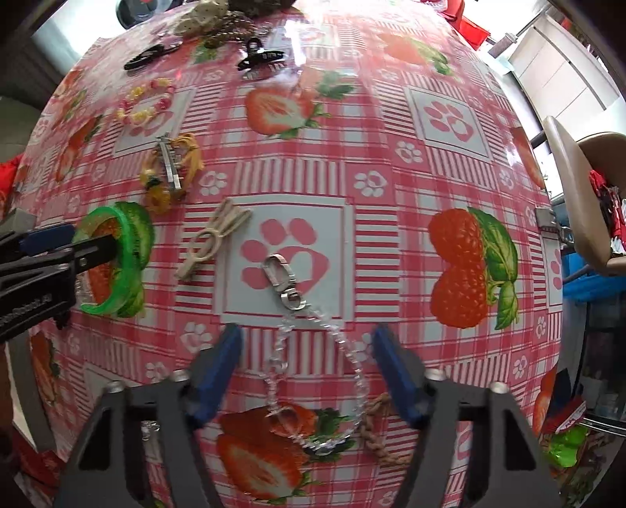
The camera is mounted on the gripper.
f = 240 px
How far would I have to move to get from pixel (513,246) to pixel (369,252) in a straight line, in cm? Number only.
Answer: 11.8
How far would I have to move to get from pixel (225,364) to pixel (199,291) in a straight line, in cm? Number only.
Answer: 5.2
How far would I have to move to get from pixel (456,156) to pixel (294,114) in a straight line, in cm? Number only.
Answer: 12.0
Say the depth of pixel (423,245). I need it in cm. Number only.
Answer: 12.8
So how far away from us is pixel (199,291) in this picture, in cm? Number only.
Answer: 12.5
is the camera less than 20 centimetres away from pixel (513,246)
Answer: yes
